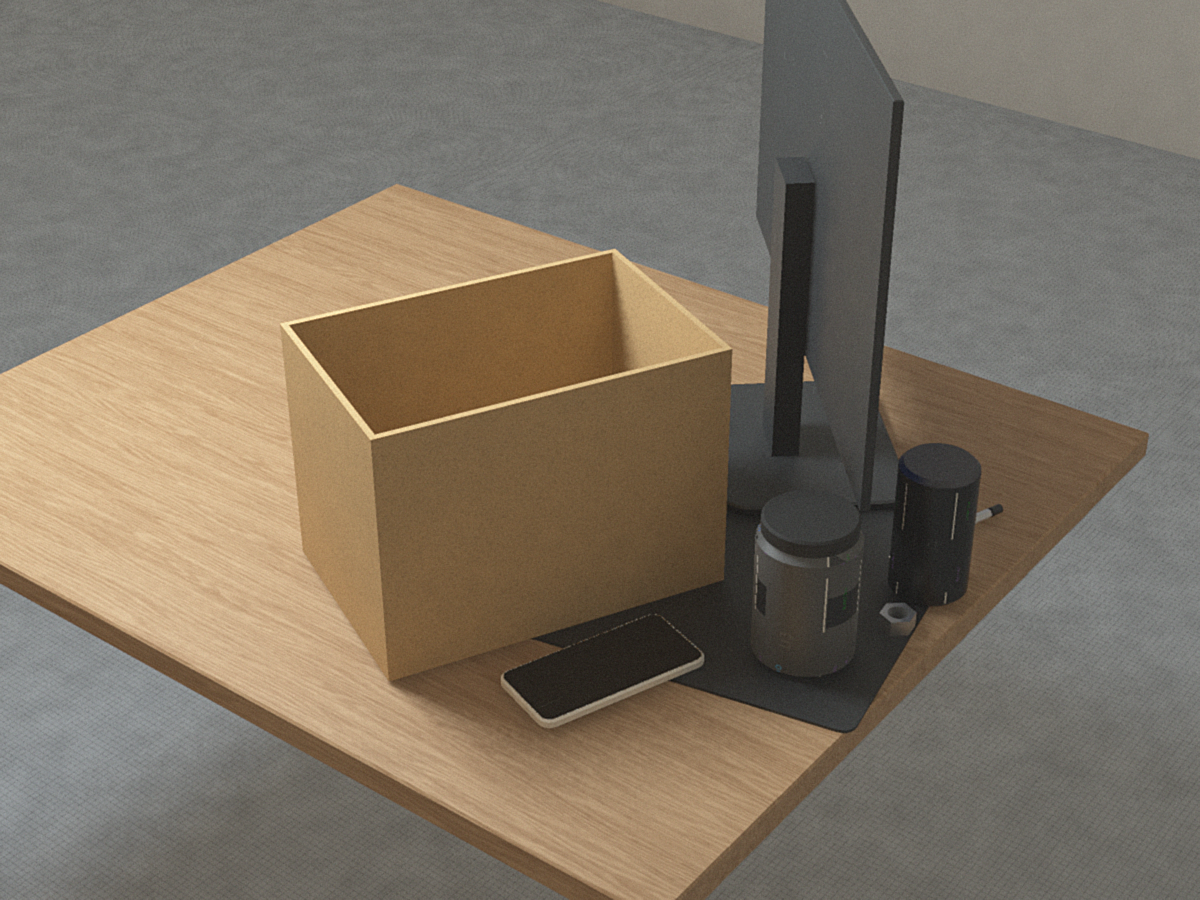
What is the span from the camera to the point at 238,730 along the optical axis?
2.589m

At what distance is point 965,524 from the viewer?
1.551 metres

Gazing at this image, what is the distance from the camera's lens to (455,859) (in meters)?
2.379

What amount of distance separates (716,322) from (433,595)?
637 millimetres

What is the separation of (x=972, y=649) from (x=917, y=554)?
3.997 ft

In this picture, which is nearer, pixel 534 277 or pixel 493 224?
pixel 534 277

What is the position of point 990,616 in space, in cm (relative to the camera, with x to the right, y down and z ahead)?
(56.4, 24.0, 280.1)

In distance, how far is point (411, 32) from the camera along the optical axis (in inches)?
193.40

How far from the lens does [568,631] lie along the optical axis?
5.127 ft

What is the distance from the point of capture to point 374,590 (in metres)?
1.482

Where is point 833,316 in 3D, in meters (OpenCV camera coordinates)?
(0.191, -0.109, 1.583)

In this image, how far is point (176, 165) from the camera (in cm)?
419.8

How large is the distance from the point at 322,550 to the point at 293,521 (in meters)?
0.116

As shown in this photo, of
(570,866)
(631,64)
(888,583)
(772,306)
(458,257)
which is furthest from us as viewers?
(631,64)

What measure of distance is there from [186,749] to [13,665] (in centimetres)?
32.8

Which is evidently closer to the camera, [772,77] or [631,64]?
[772,77]

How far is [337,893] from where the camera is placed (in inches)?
91.75
